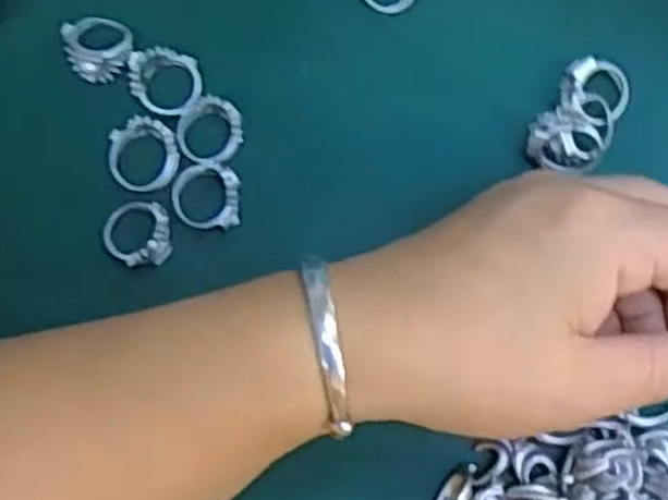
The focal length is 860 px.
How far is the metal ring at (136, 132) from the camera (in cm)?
27.9
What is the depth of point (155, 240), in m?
0.272
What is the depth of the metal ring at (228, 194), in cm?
27.9
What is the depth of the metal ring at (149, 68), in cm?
28.2
